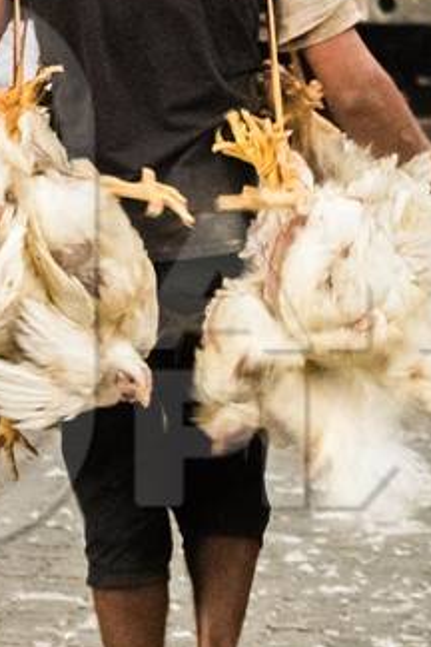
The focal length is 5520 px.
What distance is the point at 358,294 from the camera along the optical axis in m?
10.3

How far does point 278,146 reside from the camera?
10.6m

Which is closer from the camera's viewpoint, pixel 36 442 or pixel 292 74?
pixel 292 74

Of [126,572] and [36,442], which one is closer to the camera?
[126,572]

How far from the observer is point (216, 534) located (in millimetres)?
11001

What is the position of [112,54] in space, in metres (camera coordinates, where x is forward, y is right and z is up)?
(10.70, -0.20, 0.52)

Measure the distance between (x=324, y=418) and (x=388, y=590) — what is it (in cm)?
459

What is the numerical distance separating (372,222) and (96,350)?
0.59 meters

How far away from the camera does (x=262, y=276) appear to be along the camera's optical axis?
10502mm

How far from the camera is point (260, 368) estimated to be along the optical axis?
33.9ft

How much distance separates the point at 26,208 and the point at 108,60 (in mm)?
415

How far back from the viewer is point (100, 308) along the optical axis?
10.4 metres

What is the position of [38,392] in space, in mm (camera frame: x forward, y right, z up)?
(10305, -330, -128)

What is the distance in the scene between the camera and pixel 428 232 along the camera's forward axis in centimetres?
1059

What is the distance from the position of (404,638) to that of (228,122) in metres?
3.43

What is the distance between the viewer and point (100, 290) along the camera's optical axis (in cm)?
1040

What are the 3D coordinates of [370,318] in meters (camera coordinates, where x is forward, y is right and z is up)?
(10.31, 0.29, 0.01)

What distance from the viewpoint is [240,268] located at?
424 inches

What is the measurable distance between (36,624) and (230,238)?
351 cm

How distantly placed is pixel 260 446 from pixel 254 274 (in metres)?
0.60
